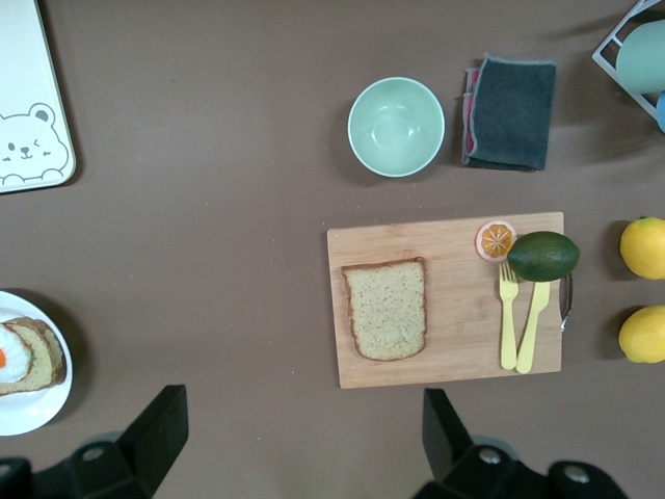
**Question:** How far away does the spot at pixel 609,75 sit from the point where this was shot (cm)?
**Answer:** 53.2 cm

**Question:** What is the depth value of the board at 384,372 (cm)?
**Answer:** 59.4 cm

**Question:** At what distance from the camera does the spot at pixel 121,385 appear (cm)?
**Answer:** 61.4 cm

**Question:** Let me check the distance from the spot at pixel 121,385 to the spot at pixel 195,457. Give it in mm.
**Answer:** 164 mm

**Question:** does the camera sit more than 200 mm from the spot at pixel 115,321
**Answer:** yes

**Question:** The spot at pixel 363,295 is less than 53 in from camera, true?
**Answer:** yes

